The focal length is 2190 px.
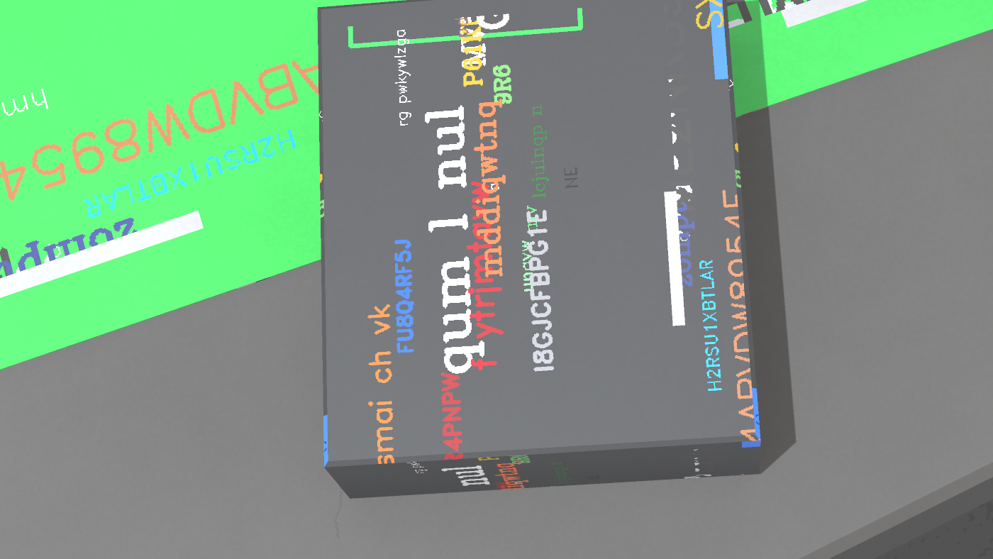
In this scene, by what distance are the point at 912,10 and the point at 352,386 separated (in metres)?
0.127

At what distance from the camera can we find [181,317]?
1.311 feet

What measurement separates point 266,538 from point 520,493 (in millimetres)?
46

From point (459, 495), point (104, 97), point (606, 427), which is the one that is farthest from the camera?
point (104, 97)

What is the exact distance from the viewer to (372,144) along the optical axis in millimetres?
376

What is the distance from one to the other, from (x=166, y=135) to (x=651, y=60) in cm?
9.6

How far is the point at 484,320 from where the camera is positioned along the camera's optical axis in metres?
0.365

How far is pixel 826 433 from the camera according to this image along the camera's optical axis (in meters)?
0.381

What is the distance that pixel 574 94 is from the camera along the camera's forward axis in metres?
0.375

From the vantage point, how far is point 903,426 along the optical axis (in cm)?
38.0

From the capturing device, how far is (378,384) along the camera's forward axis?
0.363m

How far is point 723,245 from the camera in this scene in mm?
364

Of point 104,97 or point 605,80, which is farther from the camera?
point 104,97

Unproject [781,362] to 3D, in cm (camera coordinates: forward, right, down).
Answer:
(38.5, 5.0, 1.5)

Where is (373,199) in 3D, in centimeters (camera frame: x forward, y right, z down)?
(37.3, -2.1, -1.4)

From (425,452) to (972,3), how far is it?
13.3cm

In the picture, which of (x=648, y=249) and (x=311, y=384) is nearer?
(x=648, y=249)
